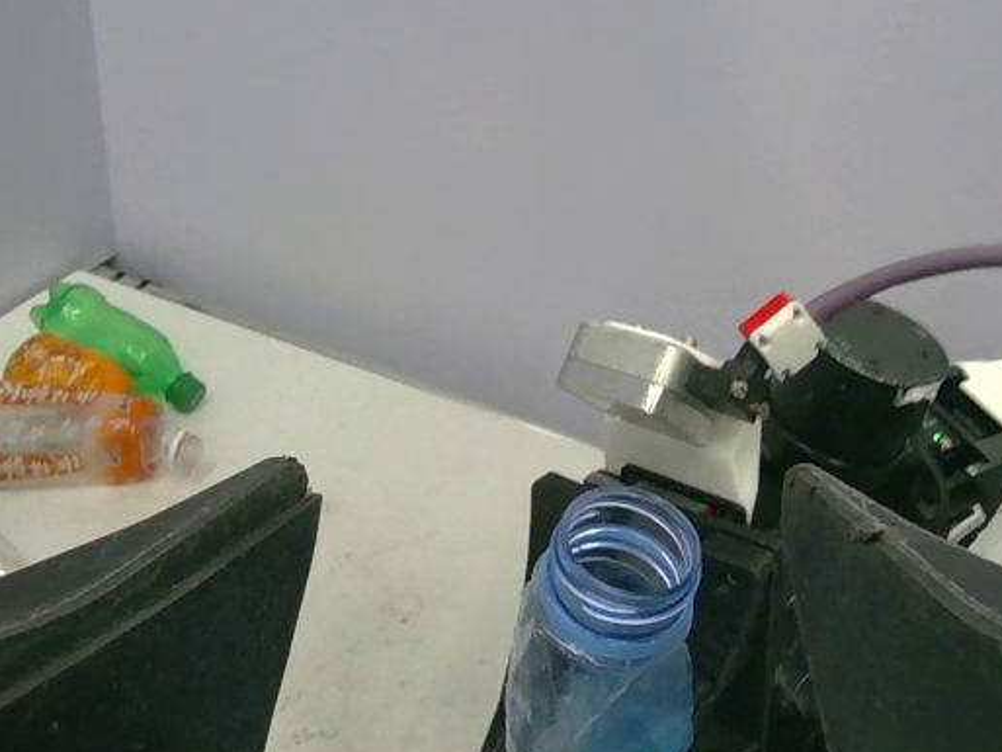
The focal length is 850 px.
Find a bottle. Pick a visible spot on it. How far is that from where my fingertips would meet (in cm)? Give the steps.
Where the fingertips would meet: pixel (542, 478), depth ≈ 14.9 cm
Bottle: pixel (79, 313), depth ≈ 73.2 cm
Forward = object depth - fingertip depth = 73.2 - 14.9 = 58.3 cm
Right of the fingertips ≈ -42.5 cm
Down from the fingertips ≈ -7.6 cm
Straight-line distance = √(forward² + right² + down²) = √(58.3² + (-42.5)² + (-7.6)²) = 72.5 cm
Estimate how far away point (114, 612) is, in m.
0.086
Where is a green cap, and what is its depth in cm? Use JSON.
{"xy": [188, 389], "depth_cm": 73.9}
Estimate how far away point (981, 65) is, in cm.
64.6
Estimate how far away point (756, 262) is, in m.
0.762
